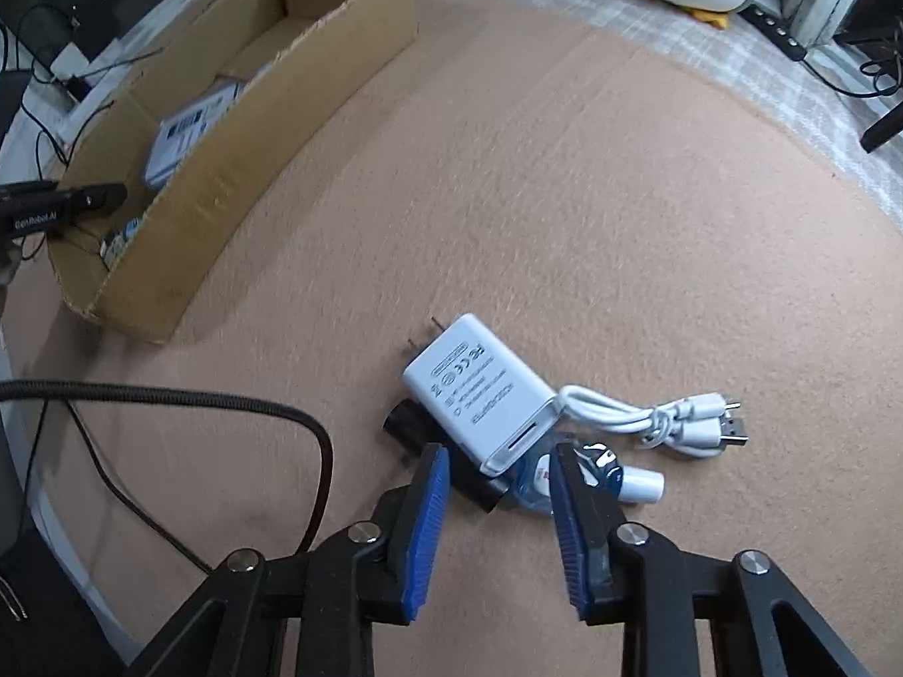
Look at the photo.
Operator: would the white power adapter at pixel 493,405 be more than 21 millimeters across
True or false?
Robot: True.
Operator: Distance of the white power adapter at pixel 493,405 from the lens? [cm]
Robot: 13.1 centimeters.
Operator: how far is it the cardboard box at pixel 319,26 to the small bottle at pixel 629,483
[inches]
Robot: 9.6 inches.
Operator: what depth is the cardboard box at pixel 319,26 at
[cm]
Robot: 13.9 centimeters.
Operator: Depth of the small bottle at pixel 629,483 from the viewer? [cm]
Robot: 13.9 centimeters.
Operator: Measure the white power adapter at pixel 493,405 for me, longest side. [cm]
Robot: 4.9 centimeters.
